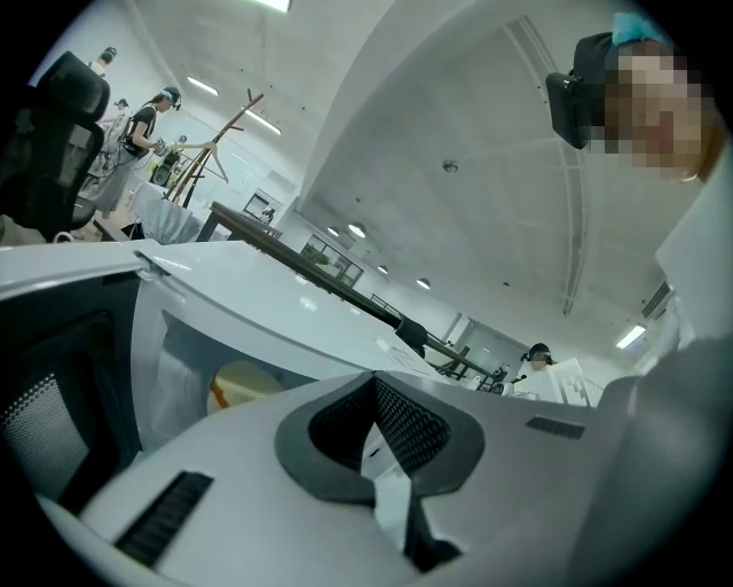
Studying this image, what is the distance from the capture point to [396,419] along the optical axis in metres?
0.08

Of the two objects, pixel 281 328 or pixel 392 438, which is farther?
pixel 281 328

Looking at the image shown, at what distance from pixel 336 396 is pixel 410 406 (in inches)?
1.46

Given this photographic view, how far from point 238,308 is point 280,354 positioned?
5.2 centimetres

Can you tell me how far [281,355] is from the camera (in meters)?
0.14

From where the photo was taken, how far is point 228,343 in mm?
117

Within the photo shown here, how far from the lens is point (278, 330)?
0.14m

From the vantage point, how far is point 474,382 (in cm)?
122.1

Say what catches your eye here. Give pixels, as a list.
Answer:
- food (236, 386)
- microwave (246, 307)

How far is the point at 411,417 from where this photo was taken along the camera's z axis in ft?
0.24

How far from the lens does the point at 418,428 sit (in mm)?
68

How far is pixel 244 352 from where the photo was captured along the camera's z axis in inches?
4.93

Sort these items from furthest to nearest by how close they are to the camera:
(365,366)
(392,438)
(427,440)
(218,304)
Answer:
(365,366)
(218,304)
(392,438)
(427,440)

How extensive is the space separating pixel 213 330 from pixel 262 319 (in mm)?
42

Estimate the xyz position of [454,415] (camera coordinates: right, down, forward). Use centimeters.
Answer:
(3.6, 5.2, 5.8)

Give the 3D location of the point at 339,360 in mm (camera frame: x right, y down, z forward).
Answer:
(-27, 70, 162)

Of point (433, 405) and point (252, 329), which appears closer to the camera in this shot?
point (433, 405)

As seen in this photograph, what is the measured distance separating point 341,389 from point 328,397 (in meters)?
0.01
